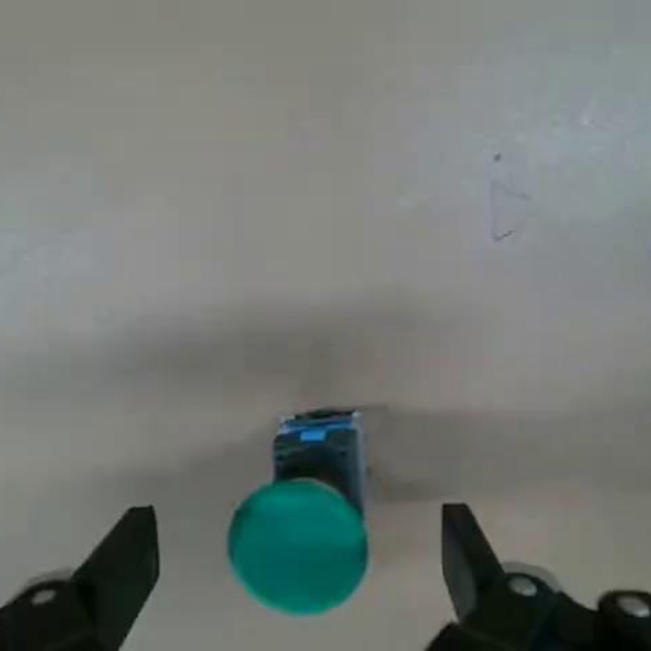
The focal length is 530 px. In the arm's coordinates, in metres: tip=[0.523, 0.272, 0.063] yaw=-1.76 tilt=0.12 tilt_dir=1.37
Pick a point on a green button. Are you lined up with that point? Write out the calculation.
Green button: at (297, 541)
Where the gripper would land: (303, 511)
Gap right in the picture ≈ 0.001 m
Gap up in the picture ≈ 0.000 m
Picture right, in the arm's axes = (cos(yaw), sin(yaw)) = (cos(-1.76), sin(-1.76)) = (-0.188, -0.982)
Picture up, in the arm's axes = (-sin(yaw), cos(yaw)) = (0.982, -0.188)
Move = gap right × picture right + gap up × picture up = 0.001 × (-0.188, -0.982) + 0.000 × (0.982, -0.188) = (0.000, -0.001) m
New position = tip + move = (0.523, 0.272) + (0.000, -0.001) = (0.523, 0.271) m
Length of the move = √(0.000² + (-0.001)²) = 0.001 m
Lined up (within 0.02 m)? 0.001 < 0.02, so yes
